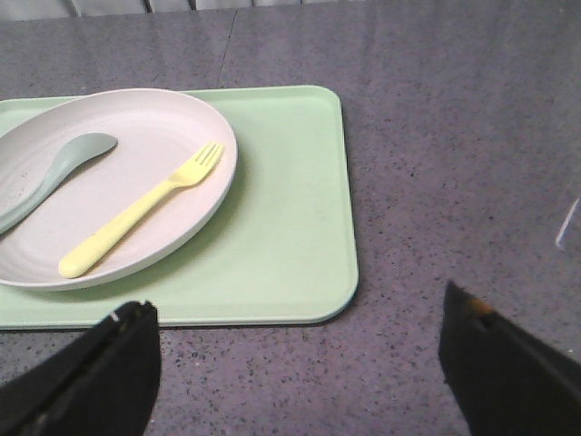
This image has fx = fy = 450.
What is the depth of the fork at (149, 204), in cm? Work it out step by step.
Actual size ~ 16.0 cm
Edge pixels: (61, 274), (223, 147)
Size in the image = sqrt((223 - 61)**2 + (274 - 147)**2) = 206 px
Depth = focal length * actual size / size in the image = 450 * 16.0 / 206 = 35.0 cm
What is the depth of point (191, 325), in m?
0.289
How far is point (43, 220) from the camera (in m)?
0.360
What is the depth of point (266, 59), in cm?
52.4
